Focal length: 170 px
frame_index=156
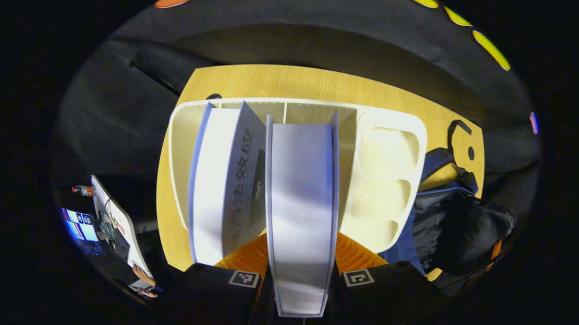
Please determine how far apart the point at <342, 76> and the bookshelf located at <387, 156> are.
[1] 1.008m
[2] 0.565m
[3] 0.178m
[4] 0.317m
[4]

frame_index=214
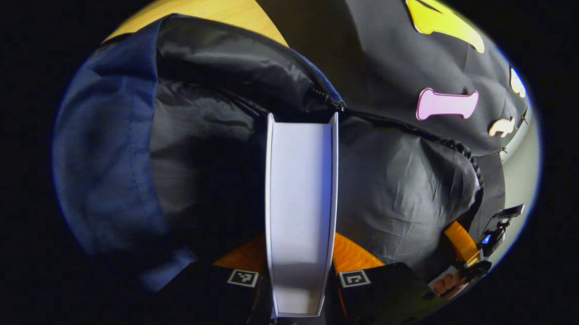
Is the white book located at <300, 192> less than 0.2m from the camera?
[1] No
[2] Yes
[2]

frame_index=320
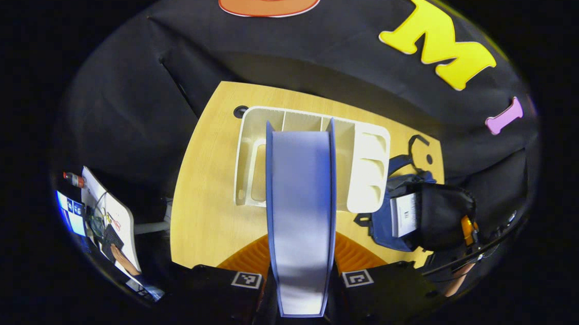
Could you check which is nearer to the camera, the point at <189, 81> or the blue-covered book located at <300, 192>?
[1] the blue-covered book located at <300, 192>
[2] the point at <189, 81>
[1]

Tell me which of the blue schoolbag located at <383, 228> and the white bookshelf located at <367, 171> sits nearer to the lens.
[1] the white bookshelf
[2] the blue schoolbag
[1]

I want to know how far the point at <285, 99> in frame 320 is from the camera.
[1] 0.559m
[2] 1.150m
[1]

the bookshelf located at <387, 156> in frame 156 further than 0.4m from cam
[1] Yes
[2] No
[2]

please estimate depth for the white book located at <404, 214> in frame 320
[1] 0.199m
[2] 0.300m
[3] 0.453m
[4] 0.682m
[3]

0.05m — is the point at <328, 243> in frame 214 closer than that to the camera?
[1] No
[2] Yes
[1]

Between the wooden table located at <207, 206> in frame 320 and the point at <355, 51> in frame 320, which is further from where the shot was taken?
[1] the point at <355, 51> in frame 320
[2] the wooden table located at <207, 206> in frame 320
[2]

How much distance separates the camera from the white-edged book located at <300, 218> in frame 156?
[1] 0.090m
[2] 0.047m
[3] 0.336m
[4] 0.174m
[1]

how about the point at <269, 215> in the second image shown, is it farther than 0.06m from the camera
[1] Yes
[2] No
[1]

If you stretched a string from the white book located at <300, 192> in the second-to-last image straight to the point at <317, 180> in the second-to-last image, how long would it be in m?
0.012m.

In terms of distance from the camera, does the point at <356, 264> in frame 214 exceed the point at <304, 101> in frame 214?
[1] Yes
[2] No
[2]

